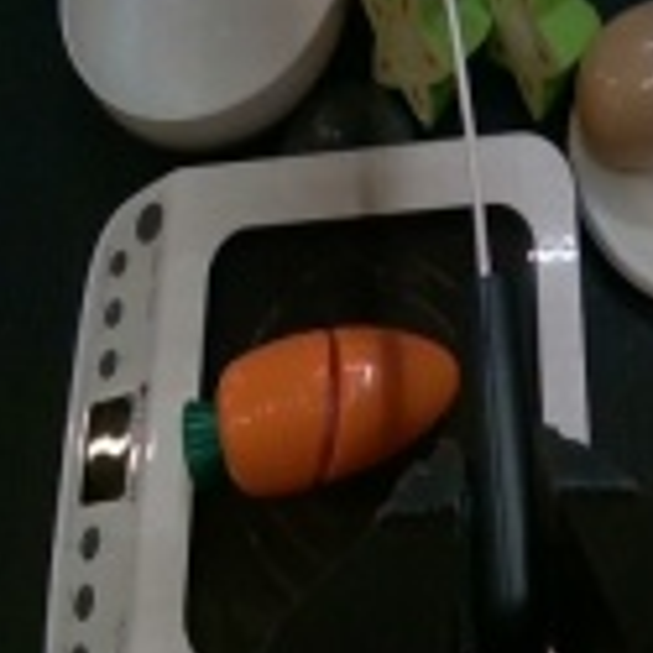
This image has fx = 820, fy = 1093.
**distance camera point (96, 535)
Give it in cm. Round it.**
29 cm

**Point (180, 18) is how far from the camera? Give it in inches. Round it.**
15 in

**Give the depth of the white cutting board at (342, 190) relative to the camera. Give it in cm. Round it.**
30 cm

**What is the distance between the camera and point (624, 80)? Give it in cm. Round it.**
28 cm

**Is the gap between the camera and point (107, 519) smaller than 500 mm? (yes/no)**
yes

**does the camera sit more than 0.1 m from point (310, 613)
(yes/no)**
no

